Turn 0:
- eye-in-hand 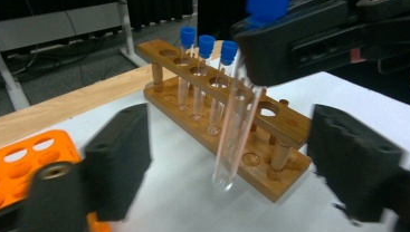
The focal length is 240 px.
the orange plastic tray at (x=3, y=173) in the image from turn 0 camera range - 8 inches
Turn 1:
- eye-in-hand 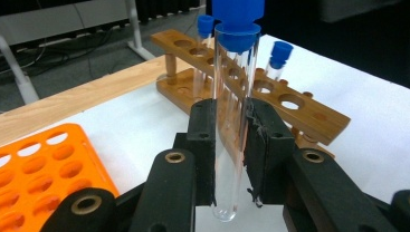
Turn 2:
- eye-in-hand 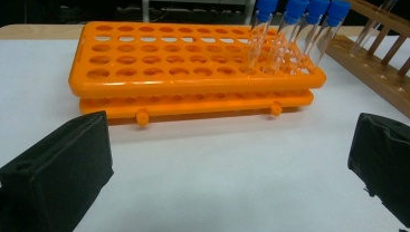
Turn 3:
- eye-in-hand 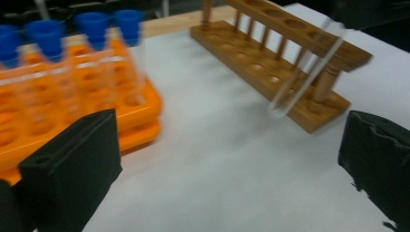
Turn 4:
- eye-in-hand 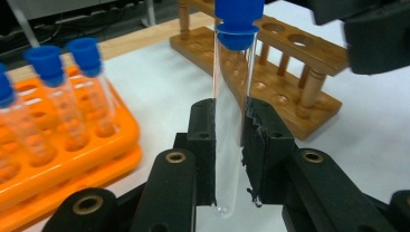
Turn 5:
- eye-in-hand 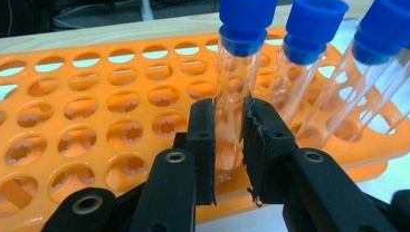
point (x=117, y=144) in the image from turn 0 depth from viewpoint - 3 inches
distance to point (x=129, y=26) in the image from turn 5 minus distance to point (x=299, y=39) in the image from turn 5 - 10 inches
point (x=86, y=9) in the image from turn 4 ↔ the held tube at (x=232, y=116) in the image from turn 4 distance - 86 inches
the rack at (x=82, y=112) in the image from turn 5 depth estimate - 5 inches
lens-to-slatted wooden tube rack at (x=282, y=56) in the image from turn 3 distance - 12 inches
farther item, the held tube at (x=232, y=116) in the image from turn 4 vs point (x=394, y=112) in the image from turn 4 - point (x=394, y=112) in the image from turn 4
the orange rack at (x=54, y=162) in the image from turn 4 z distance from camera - 6 inches
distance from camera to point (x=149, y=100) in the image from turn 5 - 5 inches
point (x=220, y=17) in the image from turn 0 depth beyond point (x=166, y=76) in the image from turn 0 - 35 inches
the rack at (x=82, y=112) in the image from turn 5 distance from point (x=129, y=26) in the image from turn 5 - 9 inches
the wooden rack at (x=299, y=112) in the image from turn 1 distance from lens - 8 inches
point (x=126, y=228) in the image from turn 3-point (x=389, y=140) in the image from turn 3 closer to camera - point (x=389, y=140) in the image from turn 3
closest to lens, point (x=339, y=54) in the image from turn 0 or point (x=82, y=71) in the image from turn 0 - point (x=339, y=54) in the image from turn 0
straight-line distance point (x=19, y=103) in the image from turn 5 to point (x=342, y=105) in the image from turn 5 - 6 inches
